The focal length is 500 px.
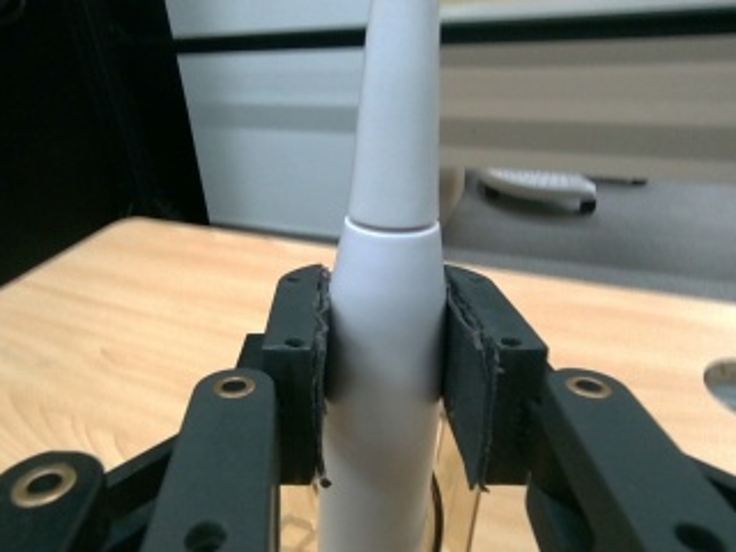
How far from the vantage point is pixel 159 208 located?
4.912 feet

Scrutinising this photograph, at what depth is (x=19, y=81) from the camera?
3.798ft

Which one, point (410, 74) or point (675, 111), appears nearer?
point (410, 74)

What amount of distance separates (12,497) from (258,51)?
1162 mm

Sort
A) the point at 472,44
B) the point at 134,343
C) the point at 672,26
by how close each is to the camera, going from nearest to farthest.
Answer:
the point at 134,343
the point at 672,26
the point at 472,44

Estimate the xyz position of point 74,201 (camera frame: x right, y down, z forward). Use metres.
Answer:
(-0.826, -0.211, 1.353)

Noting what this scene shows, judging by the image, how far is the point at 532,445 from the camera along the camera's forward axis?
7.6 centimetres

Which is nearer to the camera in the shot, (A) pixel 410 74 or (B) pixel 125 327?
(A) pixel 410 74

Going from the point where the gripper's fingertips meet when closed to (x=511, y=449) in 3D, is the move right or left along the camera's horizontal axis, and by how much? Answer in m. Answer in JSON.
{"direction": "right", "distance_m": 0.020}

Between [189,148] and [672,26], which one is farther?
[189,148]

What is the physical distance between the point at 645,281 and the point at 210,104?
1331mm

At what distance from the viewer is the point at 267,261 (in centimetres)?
43.3

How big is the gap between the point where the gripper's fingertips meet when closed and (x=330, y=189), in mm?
1402

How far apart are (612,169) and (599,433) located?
4.214 feet

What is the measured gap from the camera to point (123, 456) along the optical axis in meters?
0.262

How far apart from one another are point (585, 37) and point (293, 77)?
2.529 feet

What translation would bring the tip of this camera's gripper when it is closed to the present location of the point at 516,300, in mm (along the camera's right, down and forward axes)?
(103, 11, 249)

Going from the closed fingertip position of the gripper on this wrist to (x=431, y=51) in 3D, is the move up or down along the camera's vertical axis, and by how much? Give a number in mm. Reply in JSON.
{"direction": "up", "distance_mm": 44}

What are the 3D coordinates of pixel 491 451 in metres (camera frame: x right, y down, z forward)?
(0.019, 0.027, 0.079)

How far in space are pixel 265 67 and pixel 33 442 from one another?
1283mm

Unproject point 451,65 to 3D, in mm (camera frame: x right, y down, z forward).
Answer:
(198, -502, 1202)

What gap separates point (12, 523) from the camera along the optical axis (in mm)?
48

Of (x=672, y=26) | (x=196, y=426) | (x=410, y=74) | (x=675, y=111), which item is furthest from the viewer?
(x=675, y=111)

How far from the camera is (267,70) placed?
136.5cm

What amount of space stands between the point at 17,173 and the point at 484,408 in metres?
1.461

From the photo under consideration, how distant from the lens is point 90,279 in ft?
1.395

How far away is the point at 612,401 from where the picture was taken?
6.9 centimetres
